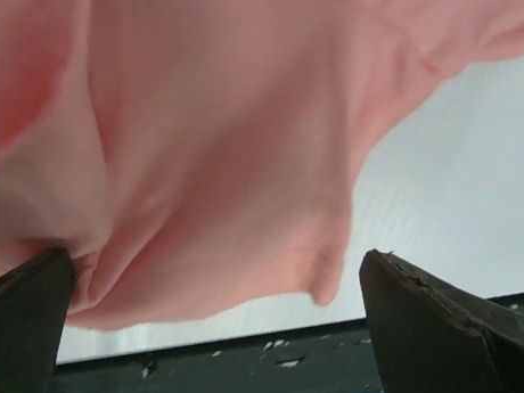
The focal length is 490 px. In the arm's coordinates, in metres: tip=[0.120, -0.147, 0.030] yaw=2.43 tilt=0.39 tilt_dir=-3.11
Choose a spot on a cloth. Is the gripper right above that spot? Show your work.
Cloth: at (166, 73)
Where the gripper would land: (206, 223)
Error right in the image ≈ -0.008 m
Error up in the image ≈ 0.052 m
Image right, in the arm's axes = (cos(yaw), sin(yaw)) = (cos(2.43), sin(2.43)) = (-0.757, 0.653)
Image up, in the arm's axes = (-sin(yaw), cos(yaw)) = (-0.653, -0.757)
Move = error right × image right + error up × image up = -0.008 × (-0.757, 0.653) + 0.052 × (-0.653, -0.757) = (-0.028, -0.045) m
Goal = tip + move = (0.120, -0.147) + (-0.028, -0.045) = (0.092, -0.192) m
Length of the move = √((-0.028)² + (-0.045)²) = 0.053 m
Lined up (within 0.02 m)? 0.053 ≥ 0.02, so no
